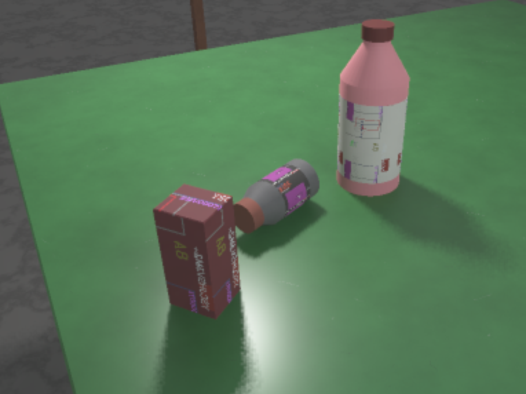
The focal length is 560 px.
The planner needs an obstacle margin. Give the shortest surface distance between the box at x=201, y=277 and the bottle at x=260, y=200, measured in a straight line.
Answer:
around 0.060 m
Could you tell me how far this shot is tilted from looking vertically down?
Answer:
around 58°
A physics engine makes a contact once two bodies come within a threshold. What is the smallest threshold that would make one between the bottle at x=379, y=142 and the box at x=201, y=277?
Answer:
around 0.180 m
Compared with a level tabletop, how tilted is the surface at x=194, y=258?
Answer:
around 90°
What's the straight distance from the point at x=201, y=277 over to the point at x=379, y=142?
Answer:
around 0.230 m
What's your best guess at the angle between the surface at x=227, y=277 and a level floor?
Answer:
around 90°
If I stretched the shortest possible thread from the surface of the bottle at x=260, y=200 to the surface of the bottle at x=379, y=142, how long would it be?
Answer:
around 0.037 m
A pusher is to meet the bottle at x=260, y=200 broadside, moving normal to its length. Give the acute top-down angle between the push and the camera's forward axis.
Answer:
around 49°
